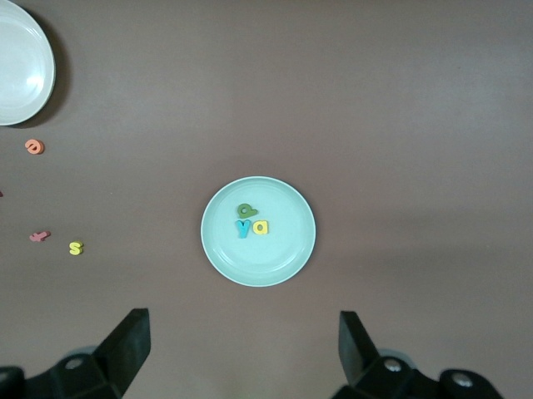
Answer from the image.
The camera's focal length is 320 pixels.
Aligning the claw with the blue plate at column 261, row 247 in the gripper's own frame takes 0.3 centimeters right and 7.3 centimeters down.
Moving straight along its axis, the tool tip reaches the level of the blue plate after 41.4 centimeters.
